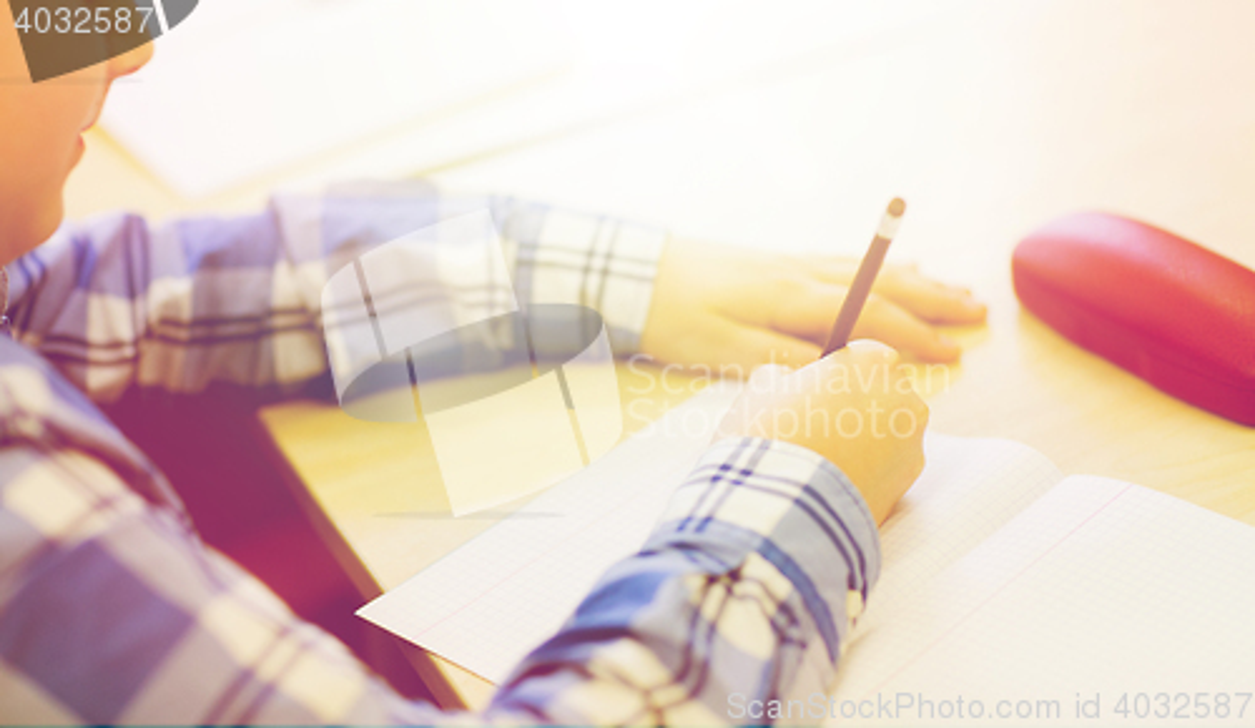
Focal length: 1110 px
> Kindly provide the distance between the pencil at (864, 277) and the shirt cuff at (781, 525). I need it in cm. Just the number.
13.4
> what is distance of the pencil at (864, 277) to the camera
I need it in cm. Just the number.
49.5
> How far back from the lens is the shirt cuff at (781, 525) in cm? Just the number.
42.0
